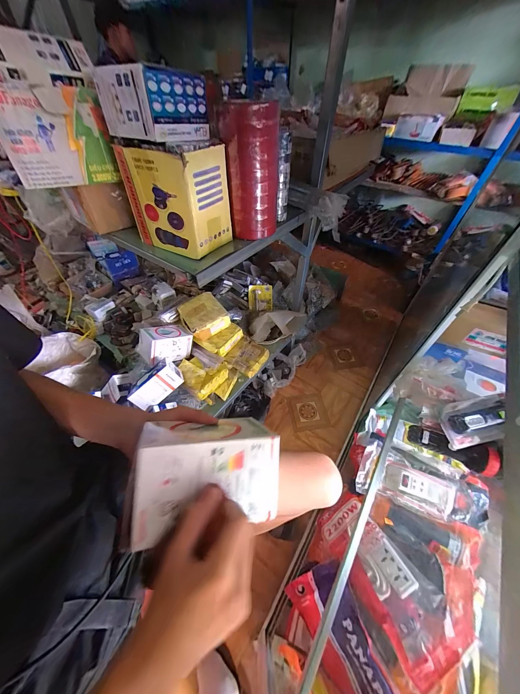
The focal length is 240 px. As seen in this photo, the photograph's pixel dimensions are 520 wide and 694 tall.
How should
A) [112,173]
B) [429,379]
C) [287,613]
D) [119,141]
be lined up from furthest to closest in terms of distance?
[287,613] → [429,379] → [112,173] → [119,141]

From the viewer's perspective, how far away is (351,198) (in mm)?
1694

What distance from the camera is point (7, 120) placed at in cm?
36.5

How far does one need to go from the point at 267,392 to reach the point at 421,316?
85.1 centimetres

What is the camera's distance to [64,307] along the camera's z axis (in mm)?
1210

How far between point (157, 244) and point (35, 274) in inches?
46.02

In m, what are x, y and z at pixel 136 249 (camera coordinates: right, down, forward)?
(-0.280, -0.220, 0.532)

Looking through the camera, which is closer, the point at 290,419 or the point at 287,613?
the point at 287,613

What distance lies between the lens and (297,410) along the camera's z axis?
1.061m

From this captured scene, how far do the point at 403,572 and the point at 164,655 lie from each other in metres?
0.636

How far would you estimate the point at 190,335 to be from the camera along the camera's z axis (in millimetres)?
897

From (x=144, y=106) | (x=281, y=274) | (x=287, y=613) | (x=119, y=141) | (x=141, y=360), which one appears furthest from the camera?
(x=281, y=274)

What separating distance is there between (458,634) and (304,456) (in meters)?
0.491

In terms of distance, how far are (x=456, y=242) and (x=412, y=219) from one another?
31.3 cm

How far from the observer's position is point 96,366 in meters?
0.978

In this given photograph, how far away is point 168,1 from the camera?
1.247m

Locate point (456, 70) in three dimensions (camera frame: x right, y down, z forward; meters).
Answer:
(0.902, -1.266, 1.080)

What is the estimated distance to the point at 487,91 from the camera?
3.499ft

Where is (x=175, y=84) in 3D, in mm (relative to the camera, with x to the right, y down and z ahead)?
(-126, -392, 351)

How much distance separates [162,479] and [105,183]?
58.3cm

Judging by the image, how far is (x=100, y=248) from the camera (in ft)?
3.643

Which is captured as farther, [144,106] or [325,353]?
[325,353]

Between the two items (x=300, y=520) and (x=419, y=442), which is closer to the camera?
(x=419, y=442)
